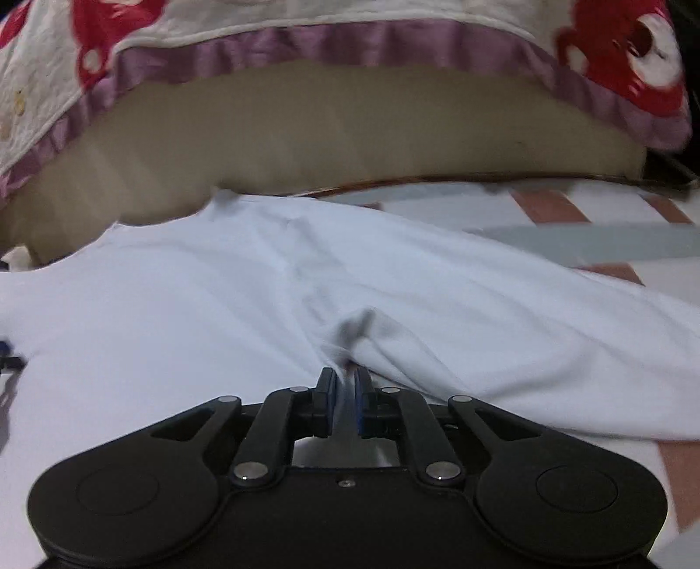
Of pixel (386, 507) and the quilt at pixel (306, 44), the camera is farther from the quilt at pixel (306, 44).
Comparing pixel (232, 88) and pixel (247, 453), the smaller distance from the camera belongs to pixel (247, 453).
Taking depth into account, pixel (74, 216) and the quilt at pixel (306, 44) are 400mm apart.
The depth at pixel (74, 216) is 347mm.
The actual distance between pixel (349, 93) and pixel (385, 402) is close to 301mm.
As for pixel (349, 93) and pixel (463, 417), the farther away is pixel (349, 93).
The distance from the camera to pixel (385, 402) is 99mm.
